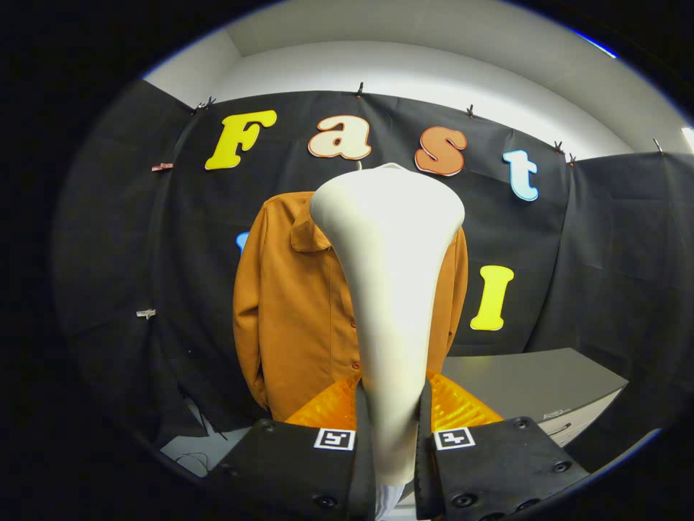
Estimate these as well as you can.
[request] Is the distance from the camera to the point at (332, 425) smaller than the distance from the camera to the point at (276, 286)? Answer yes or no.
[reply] Yes.
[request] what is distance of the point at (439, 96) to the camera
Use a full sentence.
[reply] From where the picture was taken, the point at (439, 96) is about 77.5 centimetres away.
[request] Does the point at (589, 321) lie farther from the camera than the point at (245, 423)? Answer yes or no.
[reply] No.
